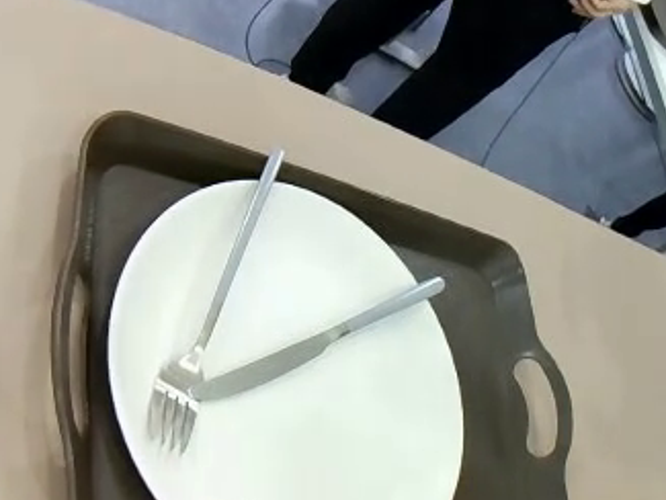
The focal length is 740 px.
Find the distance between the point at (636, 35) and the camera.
I'd estimate 53.8 inches.
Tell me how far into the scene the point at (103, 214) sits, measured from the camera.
Its depth is about 16.5 inches.
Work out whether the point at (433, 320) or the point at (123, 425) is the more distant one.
the point at (433, 320)
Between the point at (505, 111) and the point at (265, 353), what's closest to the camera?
The point at (265, 353) is closest.
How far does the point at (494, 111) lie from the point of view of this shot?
Roughly 100.6 inches from the viewpoint.
